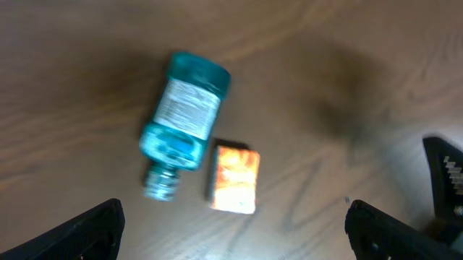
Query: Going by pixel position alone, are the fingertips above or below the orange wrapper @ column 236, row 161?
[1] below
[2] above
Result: 1
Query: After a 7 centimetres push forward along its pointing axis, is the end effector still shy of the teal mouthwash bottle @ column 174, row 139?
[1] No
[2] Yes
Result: 2
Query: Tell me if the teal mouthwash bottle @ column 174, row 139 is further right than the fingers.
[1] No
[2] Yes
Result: 1
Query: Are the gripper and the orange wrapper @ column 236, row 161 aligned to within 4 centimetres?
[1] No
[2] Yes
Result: 1
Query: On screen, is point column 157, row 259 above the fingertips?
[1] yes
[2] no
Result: 2
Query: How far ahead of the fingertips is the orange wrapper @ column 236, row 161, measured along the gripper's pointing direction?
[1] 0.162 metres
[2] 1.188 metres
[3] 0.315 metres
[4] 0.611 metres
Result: 1
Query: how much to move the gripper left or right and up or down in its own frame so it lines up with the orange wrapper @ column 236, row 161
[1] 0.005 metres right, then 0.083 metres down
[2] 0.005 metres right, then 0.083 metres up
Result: 1
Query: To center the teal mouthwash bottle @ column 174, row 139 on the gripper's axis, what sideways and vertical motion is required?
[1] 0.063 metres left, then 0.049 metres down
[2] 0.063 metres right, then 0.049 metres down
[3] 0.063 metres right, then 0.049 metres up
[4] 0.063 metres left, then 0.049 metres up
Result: 1
